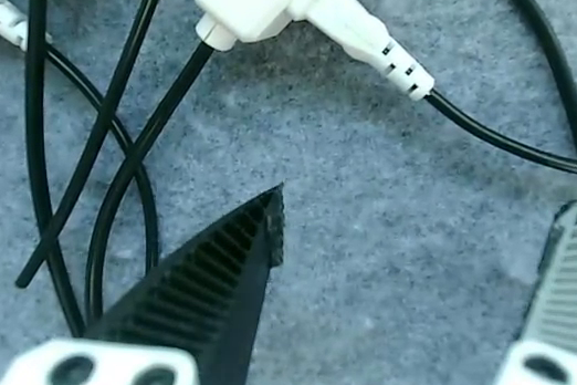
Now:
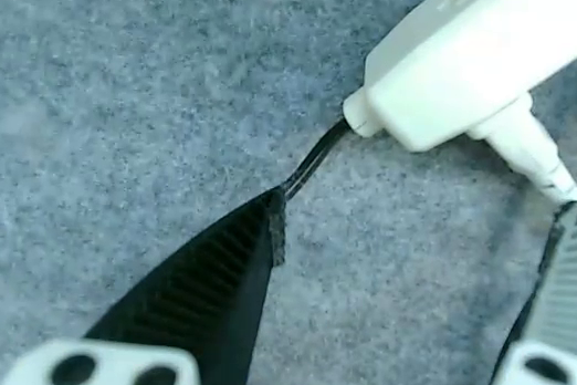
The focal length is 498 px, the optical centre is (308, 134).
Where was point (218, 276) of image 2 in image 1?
on the gripper
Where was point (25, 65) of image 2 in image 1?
out of view
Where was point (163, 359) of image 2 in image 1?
on the gripper
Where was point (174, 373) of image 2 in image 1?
on the gripper
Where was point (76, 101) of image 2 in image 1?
out of view
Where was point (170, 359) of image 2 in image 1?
on the gripper
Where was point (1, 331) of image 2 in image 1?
out of view
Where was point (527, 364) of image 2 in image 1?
on the gripper
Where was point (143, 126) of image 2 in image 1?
out of view
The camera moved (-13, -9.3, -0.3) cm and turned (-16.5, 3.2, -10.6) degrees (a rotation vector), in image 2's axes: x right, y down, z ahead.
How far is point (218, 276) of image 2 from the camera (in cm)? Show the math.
Same point in image 1: it moves with the camera, so can't triangulate
Estimated depth ≈ 9.9 cm
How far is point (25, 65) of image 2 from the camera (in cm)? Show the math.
Same point in image 1: out of view, so can't triangulate
Estimated depth ≈ 12.8 cm
